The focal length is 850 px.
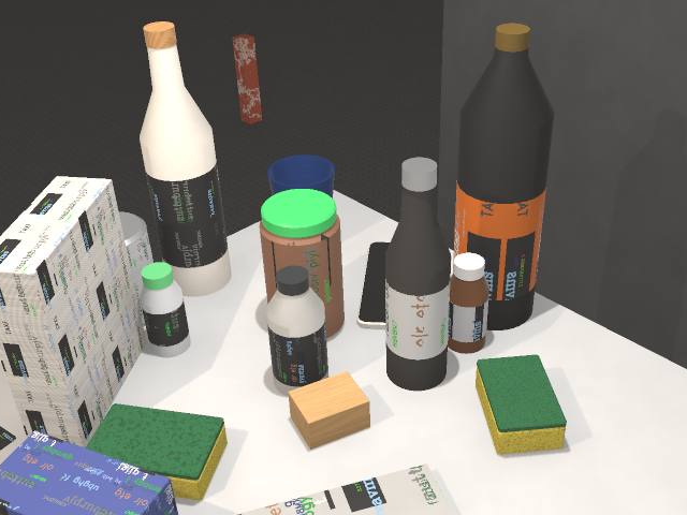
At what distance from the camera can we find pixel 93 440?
74.6cm

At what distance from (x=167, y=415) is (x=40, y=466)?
0.128 meters

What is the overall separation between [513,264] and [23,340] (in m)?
0.465

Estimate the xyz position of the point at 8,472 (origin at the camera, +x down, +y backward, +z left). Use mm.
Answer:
(168, -666, 262)

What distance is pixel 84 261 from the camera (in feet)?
2.468

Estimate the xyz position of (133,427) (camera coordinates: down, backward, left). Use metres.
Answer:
(0.151, -0.758, 0.186)

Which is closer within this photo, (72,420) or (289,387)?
(72,420)

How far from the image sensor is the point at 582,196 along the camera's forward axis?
45.50 inches

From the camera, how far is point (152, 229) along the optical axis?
107.07 inches

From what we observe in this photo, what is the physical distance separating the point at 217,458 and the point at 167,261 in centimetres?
27.9

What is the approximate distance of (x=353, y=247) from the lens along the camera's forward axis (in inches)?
41.12

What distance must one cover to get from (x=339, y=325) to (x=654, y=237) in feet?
1.504

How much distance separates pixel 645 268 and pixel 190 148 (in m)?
0.623

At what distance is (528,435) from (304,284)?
0.781ft

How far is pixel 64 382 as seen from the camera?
28.86 inches

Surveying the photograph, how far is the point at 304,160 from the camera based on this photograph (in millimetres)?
1025

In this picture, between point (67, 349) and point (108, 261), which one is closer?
point (67, 349)

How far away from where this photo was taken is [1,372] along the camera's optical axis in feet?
2.868

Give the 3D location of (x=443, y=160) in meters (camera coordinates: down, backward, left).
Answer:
(-0.151, -1.329, -0.156)

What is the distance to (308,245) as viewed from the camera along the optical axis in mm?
820
